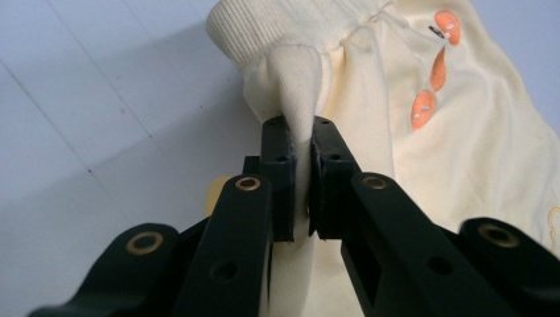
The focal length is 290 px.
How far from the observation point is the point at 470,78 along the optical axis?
8.43 inches

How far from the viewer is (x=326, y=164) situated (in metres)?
0.084

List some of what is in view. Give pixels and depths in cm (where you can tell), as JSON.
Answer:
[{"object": "ribbed waistband", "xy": [291, 27], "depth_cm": 12.8}, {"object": "fabric", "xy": [464, 164]}]

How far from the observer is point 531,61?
245 millimetres

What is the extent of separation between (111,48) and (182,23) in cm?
3.5

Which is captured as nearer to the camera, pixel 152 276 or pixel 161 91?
pixel 152 276

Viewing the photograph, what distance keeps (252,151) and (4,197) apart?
10.1 cm

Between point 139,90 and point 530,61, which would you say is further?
point 530,61

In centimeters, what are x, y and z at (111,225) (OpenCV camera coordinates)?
(-7.2, 2.8, 12.2)

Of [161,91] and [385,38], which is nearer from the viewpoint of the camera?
[161,91]

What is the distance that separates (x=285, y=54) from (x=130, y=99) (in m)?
0.075

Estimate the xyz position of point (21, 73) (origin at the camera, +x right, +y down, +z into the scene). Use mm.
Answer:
(-106, -35, 117)

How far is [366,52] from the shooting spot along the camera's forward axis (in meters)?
0.167

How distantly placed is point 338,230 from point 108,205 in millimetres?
97

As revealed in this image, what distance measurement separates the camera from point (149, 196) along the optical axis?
0.421ft

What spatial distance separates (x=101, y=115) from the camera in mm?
125

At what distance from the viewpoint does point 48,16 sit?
0.122 meters

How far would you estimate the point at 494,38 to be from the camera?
22.9cm
